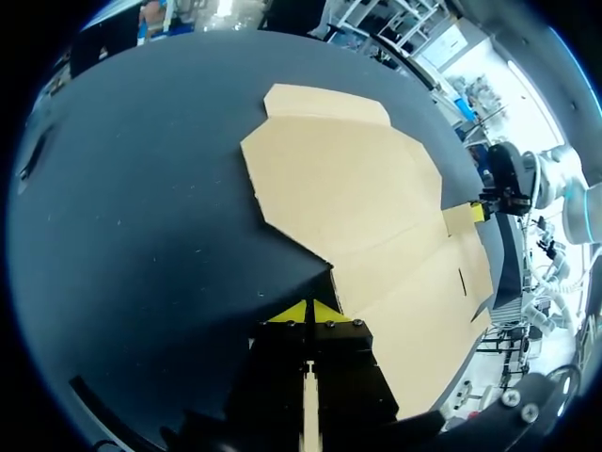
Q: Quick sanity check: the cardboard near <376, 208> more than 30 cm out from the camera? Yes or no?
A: no
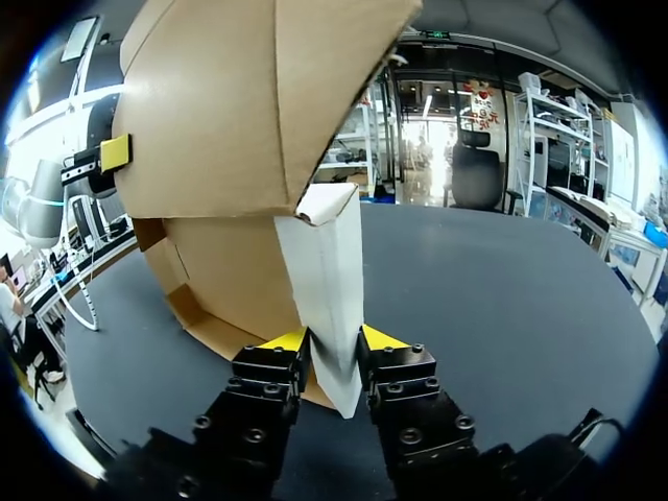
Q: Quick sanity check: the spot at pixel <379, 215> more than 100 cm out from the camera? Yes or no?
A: no
